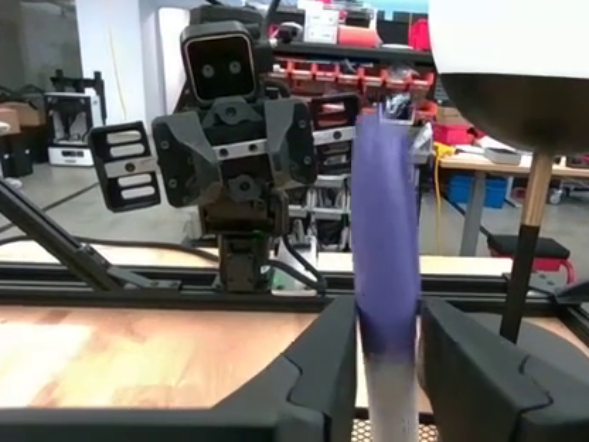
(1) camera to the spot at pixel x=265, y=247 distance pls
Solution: In camera coordinates, the spot at pixel x=265, y=247 has a depth of 498 millimetres.
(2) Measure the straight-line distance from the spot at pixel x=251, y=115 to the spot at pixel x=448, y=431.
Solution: The straight-line distance between the spot at pixel x=251, y=115 and the spot at pixel x=448, y=431 is 269 millimetres.
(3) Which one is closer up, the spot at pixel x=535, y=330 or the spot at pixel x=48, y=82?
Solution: Between the spot at pixel x=535, y=330 and the spot at pixel x=48, y=82, the one that comes first in depth is the spot at pixel x=535, y=330.
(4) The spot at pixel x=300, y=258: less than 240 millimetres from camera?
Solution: No
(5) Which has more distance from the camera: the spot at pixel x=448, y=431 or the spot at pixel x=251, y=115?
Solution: As for the spot at pixel x=251, y=115 and the spot at pixel x=448, y=431, the farther away is the spot at pixel x=251, y=115.
